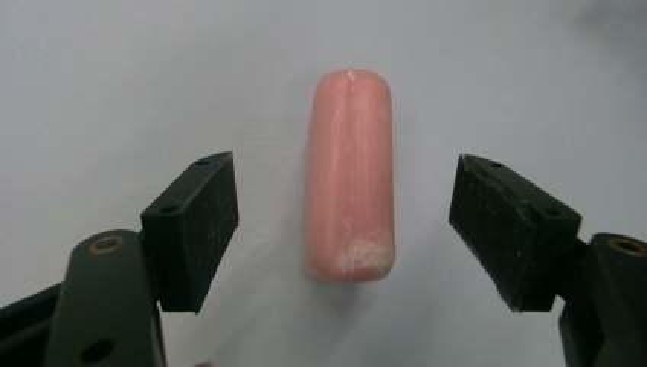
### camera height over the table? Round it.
Roughly 6 inches.

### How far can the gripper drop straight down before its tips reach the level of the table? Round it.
Roughly 2 inches.

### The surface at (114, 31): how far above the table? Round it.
Roughly 0 inches.

